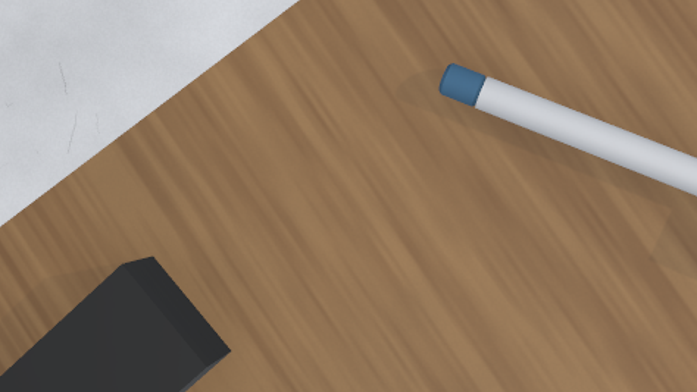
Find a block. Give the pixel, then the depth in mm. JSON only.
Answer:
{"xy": [111, 361], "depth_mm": 240}

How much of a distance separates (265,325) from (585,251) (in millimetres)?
99

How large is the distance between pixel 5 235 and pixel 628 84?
200mm

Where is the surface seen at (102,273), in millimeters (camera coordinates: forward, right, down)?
(262, -78, 25)

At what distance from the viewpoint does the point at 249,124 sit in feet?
0.82

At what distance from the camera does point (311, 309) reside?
0.813 feet

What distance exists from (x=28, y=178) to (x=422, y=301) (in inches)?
5.22

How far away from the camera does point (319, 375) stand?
0.814 ft

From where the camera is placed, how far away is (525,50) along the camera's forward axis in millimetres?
232

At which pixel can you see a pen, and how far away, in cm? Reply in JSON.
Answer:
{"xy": [635, 153], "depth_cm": 21.7}

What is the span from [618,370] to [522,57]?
94 millimetres

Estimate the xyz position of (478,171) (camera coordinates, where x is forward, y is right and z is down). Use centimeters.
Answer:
(23.6, 3.8, -0.7)

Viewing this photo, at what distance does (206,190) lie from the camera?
0.831 ft

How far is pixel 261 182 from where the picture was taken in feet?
0.82

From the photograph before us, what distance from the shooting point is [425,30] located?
237mm

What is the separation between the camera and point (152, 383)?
0.779ft
